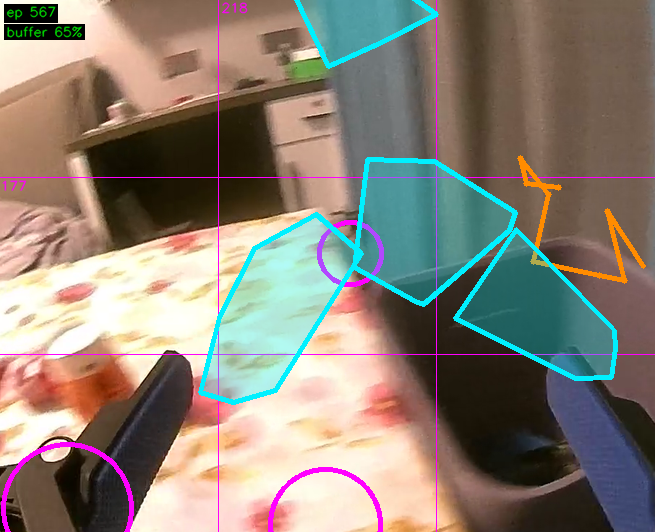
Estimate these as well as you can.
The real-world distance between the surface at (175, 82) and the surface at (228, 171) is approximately 0.54 m.
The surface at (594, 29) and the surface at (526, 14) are 0.06 m apart.
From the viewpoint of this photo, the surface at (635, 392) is 0.32 m away.
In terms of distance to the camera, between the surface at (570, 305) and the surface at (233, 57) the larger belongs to the surface at (233, 57).
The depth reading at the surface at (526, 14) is 0.31 m.
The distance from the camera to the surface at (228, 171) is 1.66 m.
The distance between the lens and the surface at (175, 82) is 1.78 m.
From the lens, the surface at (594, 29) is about 0.28 m away.
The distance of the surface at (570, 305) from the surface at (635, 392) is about 0.11 m.
